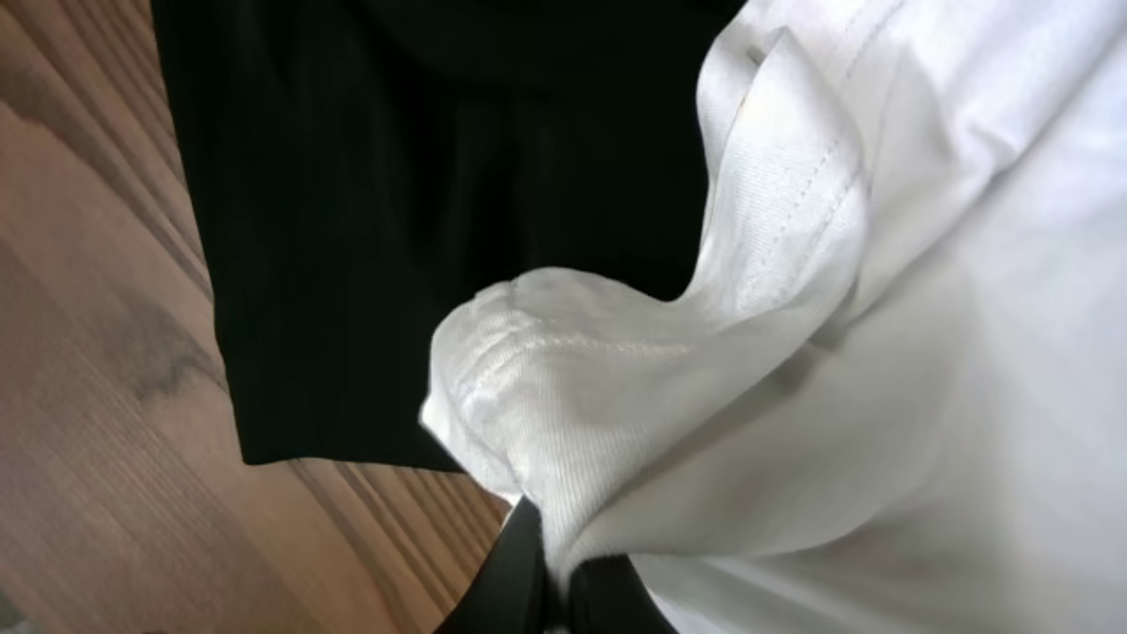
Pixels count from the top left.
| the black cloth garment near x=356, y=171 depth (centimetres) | 17.6 |
